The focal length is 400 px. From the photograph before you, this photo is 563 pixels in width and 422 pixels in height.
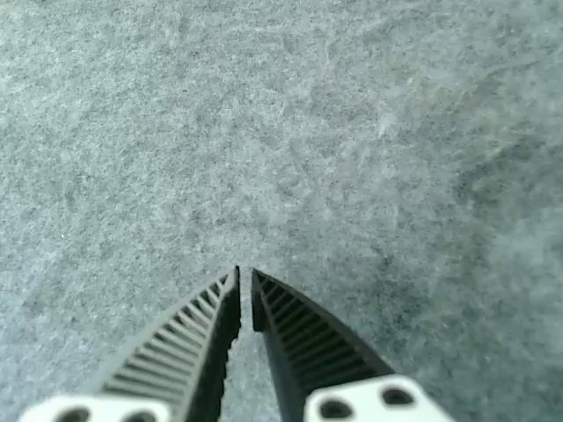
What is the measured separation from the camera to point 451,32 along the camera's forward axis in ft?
0.564

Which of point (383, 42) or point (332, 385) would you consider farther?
point (383, 42)

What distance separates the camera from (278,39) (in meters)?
0.188

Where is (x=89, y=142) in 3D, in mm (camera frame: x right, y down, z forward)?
(-92, -33, 191)

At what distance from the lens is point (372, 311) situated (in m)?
0.143

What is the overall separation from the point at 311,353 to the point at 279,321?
0.016 metres

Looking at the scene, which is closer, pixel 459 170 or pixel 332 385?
pixel 332 385

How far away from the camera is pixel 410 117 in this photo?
0.536 feet

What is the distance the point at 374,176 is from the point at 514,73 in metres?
0.071

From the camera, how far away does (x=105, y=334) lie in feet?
0.524

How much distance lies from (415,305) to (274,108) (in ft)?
0.331

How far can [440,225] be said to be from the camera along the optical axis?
148mm

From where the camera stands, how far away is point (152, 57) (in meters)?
0.200

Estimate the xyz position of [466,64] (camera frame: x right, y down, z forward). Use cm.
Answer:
(7.8, -6.1, 16.6)

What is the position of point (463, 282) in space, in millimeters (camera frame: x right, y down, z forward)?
(64, 25, 140)

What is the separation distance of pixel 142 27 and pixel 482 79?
0.544ft

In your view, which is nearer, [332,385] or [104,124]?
[332,385]

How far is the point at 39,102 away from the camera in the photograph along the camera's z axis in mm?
206

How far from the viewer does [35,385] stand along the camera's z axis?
15.9 cm

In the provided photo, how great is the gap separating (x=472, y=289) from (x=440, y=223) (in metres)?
0.026

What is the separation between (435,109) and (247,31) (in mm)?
97
